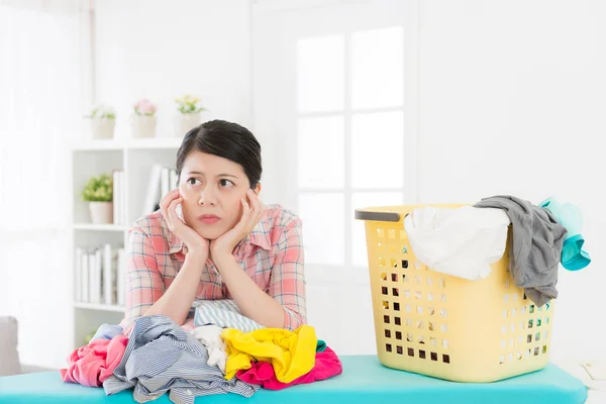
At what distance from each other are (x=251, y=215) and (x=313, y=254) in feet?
5.83

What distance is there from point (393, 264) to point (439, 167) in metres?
1.75

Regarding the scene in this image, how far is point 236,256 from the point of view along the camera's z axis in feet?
5.65

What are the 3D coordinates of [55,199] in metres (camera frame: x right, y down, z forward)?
(-1.40, -0.01, 3.86)

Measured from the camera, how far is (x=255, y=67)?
3418 mm

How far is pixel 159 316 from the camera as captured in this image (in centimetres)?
123

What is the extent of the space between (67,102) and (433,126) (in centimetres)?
214

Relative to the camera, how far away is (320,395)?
1.18 metres

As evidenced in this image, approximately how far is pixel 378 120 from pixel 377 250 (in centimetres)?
190

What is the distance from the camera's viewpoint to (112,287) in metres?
3.62

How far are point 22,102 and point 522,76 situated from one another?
8.41 feet

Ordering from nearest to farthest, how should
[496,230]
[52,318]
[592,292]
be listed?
[496,230] → [592,292] → [52,318]

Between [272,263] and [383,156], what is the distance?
5.09 feet

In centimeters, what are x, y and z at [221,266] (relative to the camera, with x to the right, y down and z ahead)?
(-19, 15, 156)

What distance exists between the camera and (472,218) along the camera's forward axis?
116 centimetres

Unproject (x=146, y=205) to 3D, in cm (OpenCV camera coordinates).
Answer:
(-78, 2, 342)

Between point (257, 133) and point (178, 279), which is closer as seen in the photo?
point (178, 279)

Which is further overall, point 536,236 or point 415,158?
point 415,158

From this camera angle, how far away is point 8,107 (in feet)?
11.8

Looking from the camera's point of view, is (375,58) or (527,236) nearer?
(527,236)

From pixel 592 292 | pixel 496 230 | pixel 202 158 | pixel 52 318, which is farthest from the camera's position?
pixel 52 318

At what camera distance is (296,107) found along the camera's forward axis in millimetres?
3367

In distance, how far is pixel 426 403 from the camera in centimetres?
118
